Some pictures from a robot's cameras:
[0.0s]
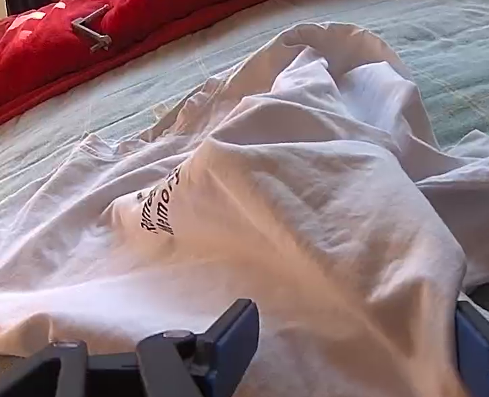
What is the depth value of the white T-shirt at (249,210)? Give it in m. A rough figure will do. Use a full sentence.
The estimated depth of the white T-shirt at (249,210) from the camera is 0.22 m.

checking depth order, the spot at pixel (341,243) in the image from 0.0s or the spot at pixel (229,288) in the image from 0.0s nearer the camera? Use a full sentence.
Of the spot at pixel (341,243) in the image from 0.0s and the spot at pixel (229,288) in the image from 0.0s, the one in front from the camera's view is the spot at pixel (341,243) in the image from 0.0s.

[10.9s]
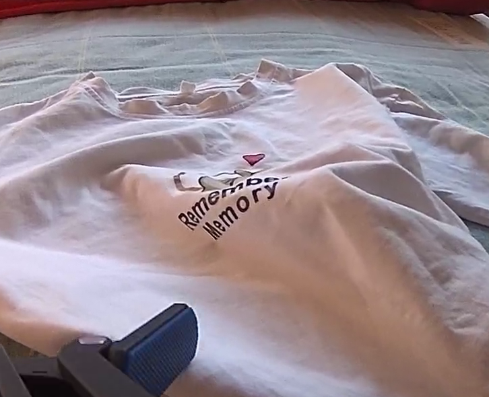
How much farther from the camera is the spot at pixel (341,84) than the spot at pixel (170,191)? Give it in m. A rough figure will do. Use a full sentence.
The additional distance from the camera to the spot at pixel (341,84), beyond the spot at pixel (170,191), is 0.13 m.

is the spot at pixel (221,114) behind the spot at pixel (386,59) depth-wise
No.

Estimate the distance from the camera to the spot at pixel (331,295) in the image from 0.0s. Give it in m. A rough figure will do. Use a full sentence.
The range from the camera to the spot at pixel (331,295) in the image from 0.0s is 0.17 m.

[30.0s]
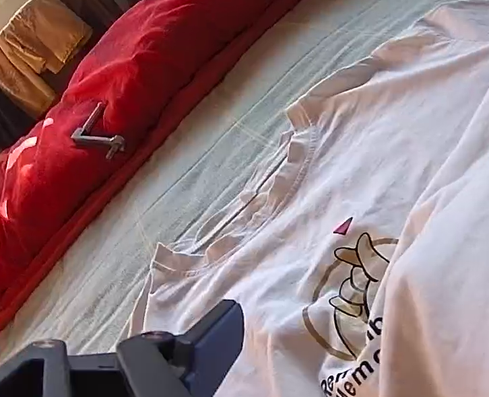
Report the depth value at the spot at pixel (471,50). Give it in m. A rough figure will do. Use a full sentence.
In camera coordinates, the spot at pixel (471,50) has a depth of 0.34 m.

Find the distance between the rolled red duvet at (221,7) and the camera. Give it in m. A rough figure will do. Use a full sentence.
The range from the camera to the rolled red duvet at (221,7) is 0.71 m.

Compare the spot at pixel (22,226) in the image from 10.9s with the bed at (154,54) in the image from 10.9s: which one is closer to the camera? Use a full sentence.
Checking the spot at pixel (22,226) in the image from 10.9s against the bed at (154,54) in the image from 10.9s, the one with less depth is the spot at pixel (22,226) in the image from 10.9s.

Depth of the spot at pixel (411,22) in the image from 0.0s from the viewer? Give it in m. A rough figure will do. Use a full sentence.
The z-distance from the camera to the spot at pixel (411,22) in the image from 0.0s is 0.54 m.

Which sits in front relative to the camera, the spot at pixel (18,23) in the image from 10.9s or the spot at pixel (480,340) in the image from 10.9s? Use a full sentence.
Of the spot at pixel (18,23) in the image from 10.9s and the spot at pixel (480,340) in the image from 10.9s, the lower depth value goes to the spot at pixel (480,340) in the image from 10.9s.

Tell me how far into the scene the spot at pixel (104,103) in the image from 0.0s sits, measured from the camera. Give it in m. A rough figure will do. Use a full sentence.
As far as I can tell, the spot at pixel (104,103) in the image from 0.0s is 0.64 m from the camera.

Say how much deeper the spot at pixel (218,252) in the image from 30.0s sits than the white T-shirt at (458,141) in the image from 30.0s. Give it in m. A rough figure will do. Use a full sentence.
The offset in depth of the spot at pixel (218,252) in the image from 30.0s relative to the white T-shirt at (458,141) in the image from 30.0s is 0.15 m.

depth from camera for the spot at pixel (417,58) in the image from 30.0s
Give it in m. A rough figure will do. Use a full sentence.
The z-distance from the camera to the spot at pixel (417,58) in the image from 30.0s is 0.39 m.

